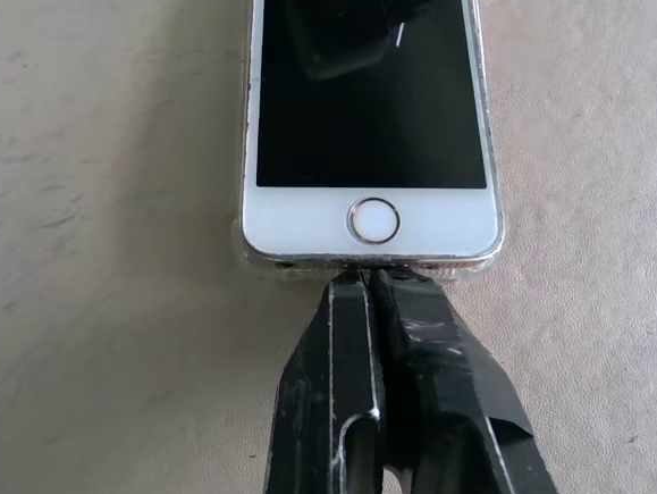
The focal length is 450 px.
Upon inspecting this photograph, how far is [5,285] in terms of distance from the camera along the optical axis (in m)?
0.103

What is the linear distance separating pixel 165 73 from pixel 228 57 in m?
0.017

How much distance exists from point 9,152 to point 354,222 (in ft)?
0.291

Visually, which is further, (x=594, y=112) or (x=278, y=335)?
(x=594, y=112)

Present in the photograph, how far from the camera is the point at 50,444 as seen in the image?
0.095 metres

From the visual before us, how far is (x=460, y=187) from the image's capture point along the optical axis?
0.332ft

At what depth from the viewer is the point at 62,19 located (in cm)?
12.1

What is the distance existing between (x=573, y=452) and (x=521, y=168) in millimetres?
69

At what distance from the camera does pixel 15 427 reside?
0.095 metres

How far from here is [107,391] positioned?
0.324ft

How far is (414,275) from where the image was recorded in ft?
0.298

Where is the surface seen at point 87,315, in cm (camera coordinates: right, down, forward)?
(-5.6, 1.6, 10.3)

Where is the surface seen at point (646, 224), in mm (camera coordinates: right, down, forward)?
(82, -6, 116)

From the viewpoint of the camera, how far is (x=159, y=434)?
9.7cm

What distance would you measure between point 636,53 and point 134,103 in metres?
0.143

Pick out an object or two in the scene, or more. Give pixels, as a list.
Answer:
- phone (370, 85)

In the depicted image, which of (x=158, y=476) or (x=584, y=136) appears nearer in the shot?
(x=158, y=476)
